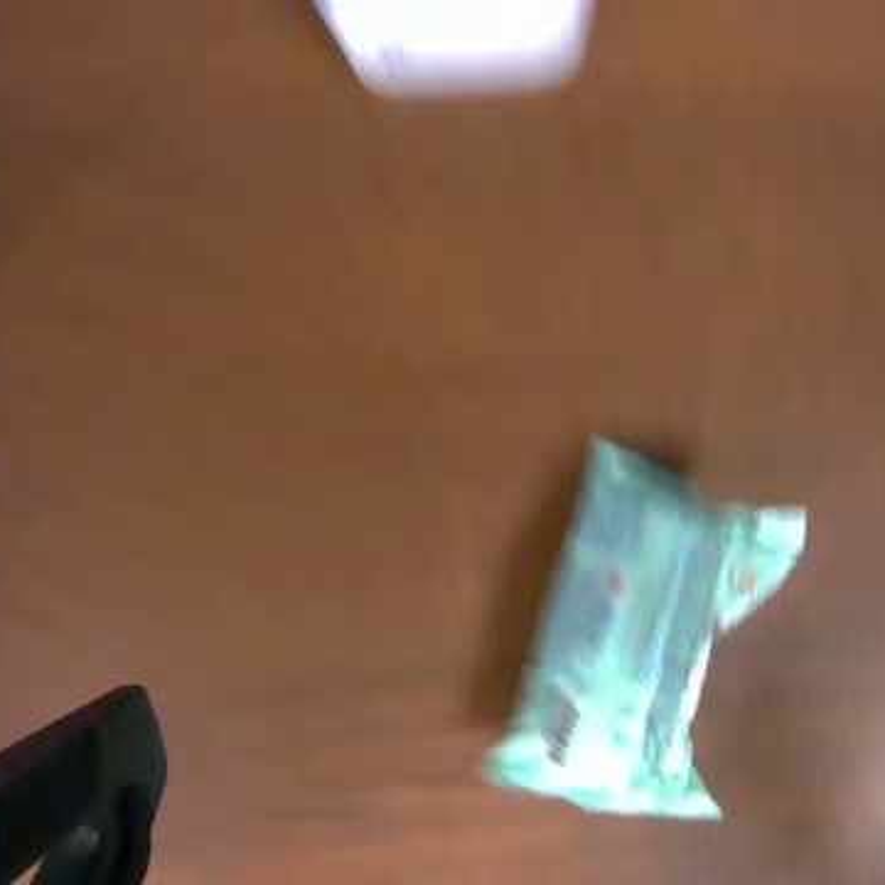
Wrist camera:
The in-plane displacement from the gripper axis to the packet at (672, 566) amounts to 4 cm to the right and 9 cm down.
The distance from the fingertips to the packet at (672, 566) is 19 cm.
